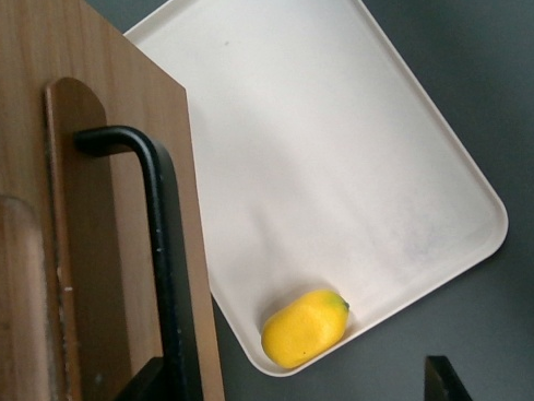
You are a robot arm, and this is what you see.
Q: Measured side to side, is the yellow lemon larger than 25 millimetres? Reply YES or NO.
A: YES
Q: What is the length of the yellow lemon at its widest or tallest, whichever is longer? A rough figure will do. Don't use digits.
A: eighty-one millimetres
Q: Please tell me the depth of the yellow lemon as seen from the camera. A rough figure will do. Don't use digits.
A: three hundred fifty-four millimetres
